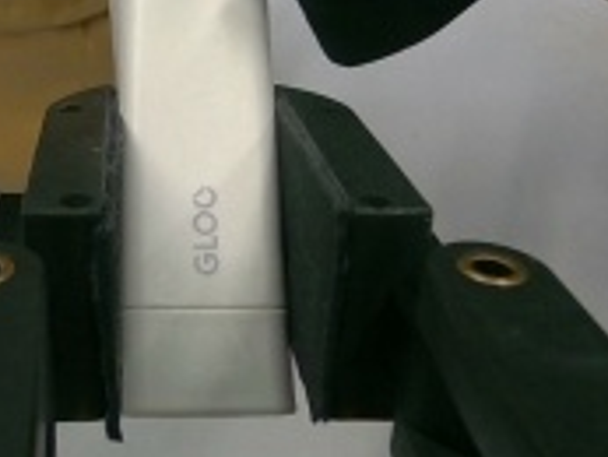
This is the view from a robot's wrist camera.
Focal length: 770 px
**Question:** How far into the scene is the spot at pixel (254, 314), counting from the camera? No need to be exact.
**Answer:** 8 centimetres

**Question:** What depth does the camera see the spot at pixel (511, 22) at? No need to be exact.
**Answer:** 33 centimetres

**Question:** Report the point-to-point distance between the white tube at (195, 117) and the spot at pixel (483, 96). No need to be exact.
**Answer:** 22 centimetres

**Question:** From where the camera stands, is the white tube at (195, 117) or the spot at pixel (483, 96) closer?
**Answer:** the white tube at (195, 117)

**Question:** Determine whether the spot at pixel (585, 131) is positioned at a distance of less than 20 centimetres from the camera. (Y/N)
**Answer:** N

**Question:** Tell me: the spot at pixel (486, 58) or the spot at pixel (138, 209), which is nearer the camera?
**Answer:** the spot at pixel (138, 209)

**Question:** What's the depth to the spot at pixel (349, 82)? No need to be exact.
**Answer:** 29 centimetres

